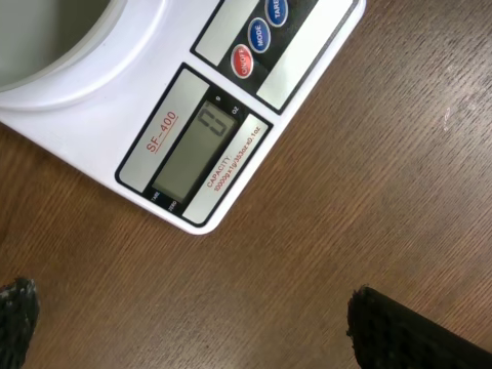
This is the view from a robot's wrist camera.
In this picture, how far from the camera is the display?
Around 17.1 centimetres.

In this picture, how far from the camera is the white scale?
Around 16.6 centimetres.

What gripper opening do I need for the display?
Just about 1.9 centimetres.

